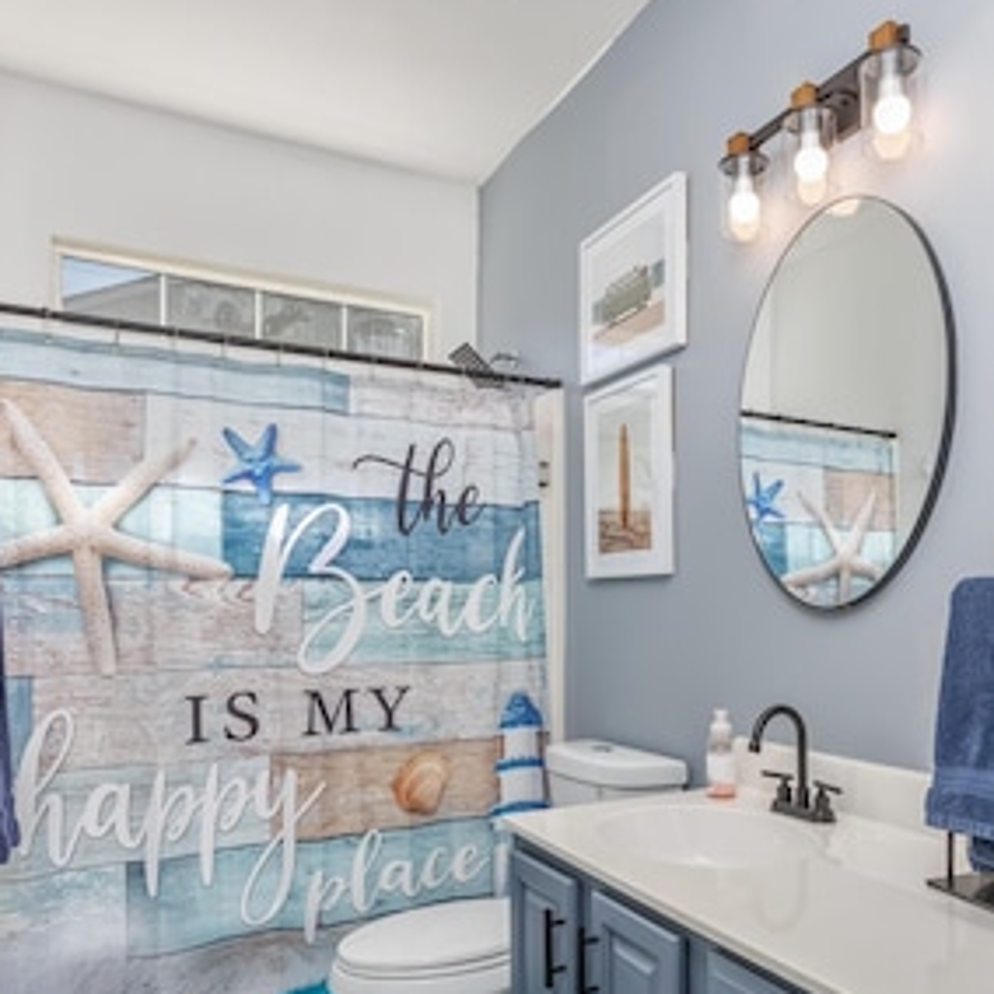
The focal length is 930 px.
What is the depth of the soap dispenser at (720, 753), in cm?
189.0
